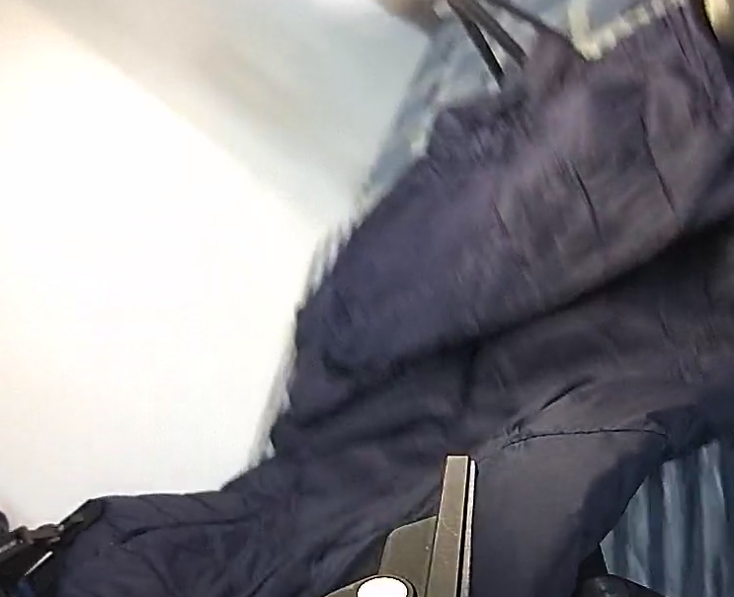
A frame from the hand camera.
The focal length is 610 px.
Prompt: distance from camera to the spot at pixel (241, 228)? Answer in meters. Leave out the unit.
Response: 0.90

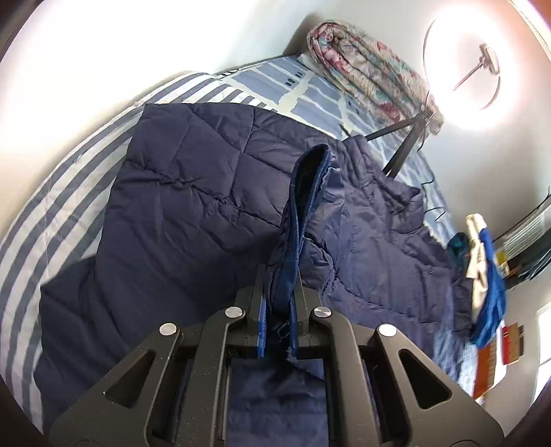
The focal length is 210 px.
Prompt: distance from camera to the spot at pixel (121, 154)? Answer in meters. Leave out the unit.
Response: 0.15

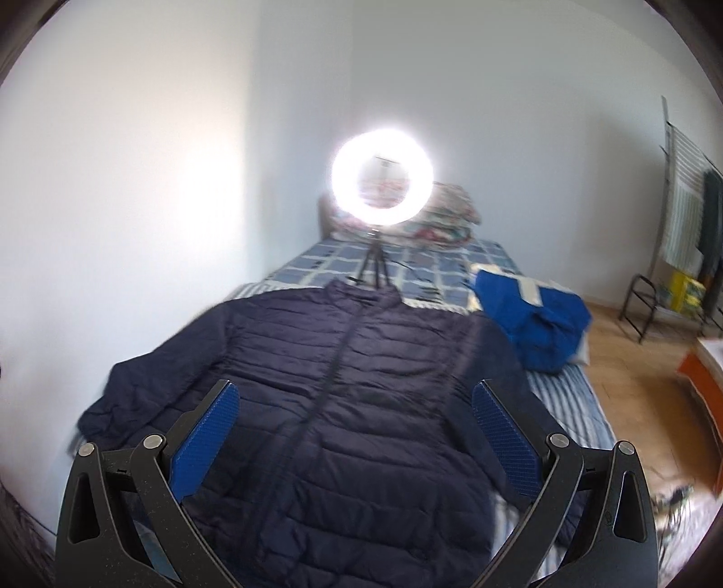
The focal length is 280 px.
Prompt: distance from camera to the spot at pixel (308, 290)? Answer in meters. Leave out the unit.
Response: 0.78

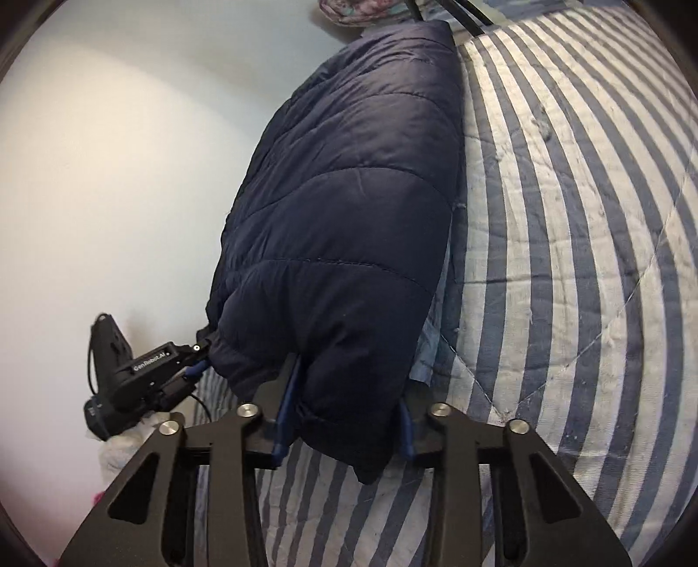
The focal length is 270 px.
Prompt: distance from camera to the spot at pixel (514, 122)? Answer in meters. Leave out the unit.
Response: 0.14

